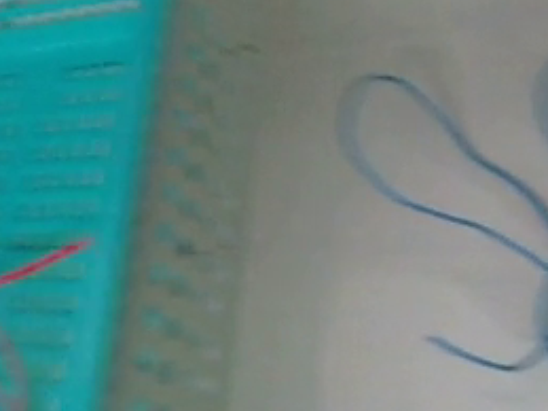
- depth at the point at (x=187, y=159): 0.297 meters
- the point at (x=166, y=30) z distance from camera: 0.273 meters
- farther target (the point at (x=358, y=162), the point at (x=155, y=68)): the point at (x=358, y=162)
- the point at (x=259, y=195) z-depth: 0.353 meters
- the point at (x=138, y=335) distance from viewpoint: 0.255 meters
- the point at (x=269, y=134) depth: 0.362 meters
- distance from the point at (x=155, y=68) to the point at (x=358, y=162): 0.109 meters
